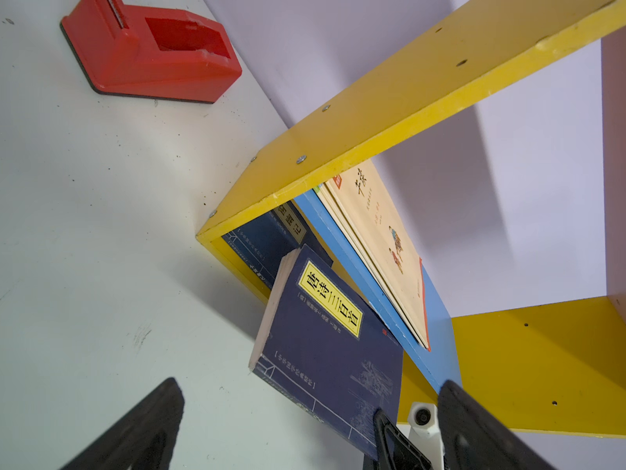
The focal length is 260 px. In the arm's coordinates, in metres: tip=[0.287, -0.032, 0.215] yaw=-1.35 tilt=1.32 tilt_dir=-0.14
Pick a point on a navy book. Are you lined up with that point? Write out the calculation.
Navy book: at (327, 338)
Spot straight below the gripper: (89, 424)
Offset right in the image: about 0.127 m
Offset up in the image: about 0.067 m
Image right, in the arm's axes = (cos(yaw), sin(yaw)) = (cos(-1.35), sin(-1.35)) = (0.219, -0.976)
Image up, in the arm's axes = (-sin(yaw), cos(yaw)) = (0.976, 0.219)
Move = offset right * image right + offset up * image up = 0.127 * (0.219, -0.976) + 0.067 * (0.976, 0.219) = (0.093, -0.109) m
Goal = tip + move = (0.287, -0.032) + (0.093, -0.109) = (0.380, -0.141) m
Length of the move = sqrt(0.093^2 + (-0.109)^2) = 0.143 m
Lined up (within 0.02 m)? 0.143 >= 0.02, so no
